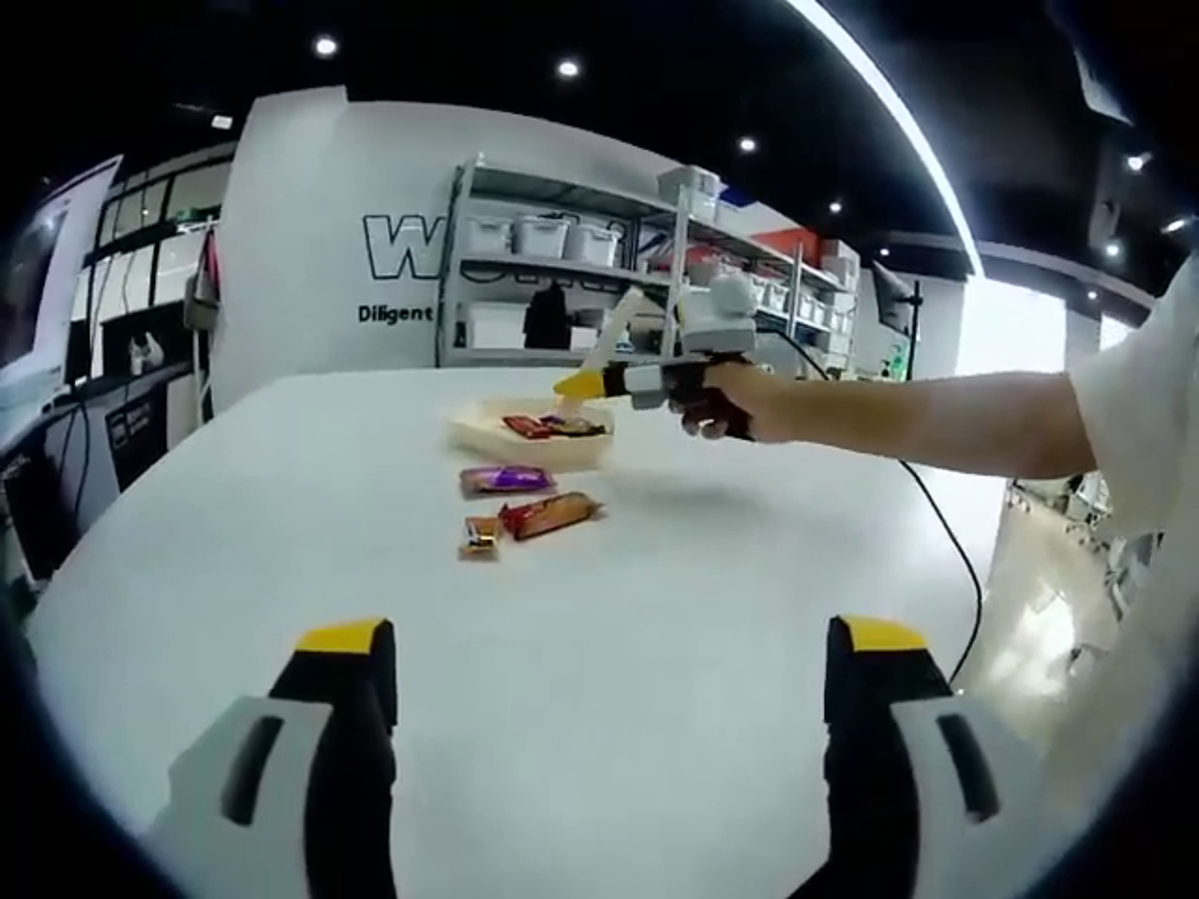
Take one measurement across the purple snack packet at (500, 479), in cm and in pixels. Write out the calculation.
Real size ≈ 8.3 cm
Edges: (462, 482), (551, 477)
Size in pixels = √((551 - 462)² + (482 - 477)²) = 89 px
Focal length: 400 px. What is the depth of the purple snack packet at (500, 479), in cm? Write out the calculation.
Distance from the camera = focal length × real size / size in pixels = 400 × 8.3 / 89 = 37.3 cm
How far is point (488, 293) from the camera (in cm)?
248.5
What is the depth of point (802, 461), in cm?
55.0
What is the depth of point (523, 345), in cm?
230.6
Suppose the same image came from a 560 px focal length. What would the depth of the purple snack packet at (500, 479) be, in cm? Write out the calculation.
Distance from the camera = focal length × real size / size in pixels = 560 × 8.3 / 89 = 52.2 cm
